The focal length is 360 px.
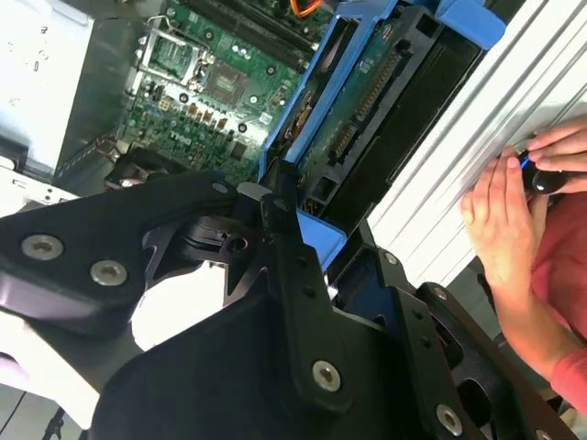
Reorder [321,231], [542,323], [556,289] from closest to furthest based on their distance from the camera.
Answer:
[321,231]
[542,323]
[556,289]

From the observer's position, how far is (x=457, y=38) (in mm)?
107

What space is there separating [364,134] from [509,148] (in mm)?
446

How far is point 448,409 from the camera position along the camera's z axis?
7.2cm

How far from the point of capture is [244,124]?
1.443ft

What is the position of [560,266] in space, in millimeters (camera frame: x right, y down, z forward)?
(528, 96, 706)

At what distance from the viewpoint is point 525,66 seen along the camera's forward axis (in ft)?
1.435

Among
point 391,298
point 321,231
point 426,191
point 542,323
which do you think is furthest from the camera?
point 542,323

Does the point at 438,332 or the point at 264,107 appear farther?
the point at 264,107

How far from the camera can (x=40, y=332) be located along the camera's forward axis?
64 mm

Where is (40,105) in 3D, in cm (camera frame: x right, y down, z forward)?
(-19.8, -8.8, 28.3)

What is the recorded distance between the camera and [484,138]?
0.481m

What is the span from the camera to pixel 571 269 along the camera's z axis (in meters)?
0.685

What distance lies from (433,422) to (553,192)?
0.509 metres

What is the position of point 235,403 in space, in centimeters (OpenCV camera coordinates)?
(-1.0, 3.2, 6.2)

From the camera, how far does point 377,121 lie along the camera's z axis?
4.72 inches

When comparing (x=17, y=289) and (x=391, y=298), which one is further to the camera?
(x=391, y=298)

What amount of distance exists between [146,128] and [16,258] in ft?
1.348

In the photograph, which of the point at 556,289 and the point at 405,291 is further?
the point at 556,289

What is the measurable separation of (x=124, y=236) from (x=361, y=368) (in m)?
0.060

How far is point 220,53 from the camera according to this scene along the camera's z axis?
0.401 m

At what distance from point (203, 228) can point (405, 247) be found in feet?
1.638

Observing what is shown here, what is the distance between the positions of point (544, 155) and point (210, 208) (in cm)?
48.6
